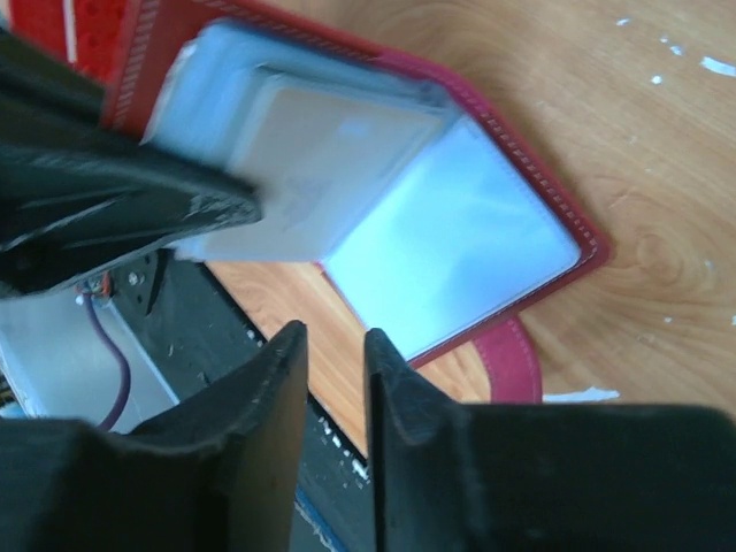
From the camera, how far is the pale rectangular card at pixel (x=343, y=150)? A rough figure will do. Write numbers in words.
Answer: One hundred forty-six millimetres.
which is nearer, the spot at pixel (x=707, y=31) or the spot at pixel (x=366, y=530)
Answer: The spot at pixel (x=707, y=31).
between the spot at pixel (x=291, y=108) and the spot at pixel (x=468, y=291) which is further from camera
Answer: The spot at pixel (x=468, y=291).
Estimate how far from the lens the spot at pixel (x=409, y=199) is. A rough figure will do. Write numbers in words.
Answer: One hundred seventy-four millimetres.
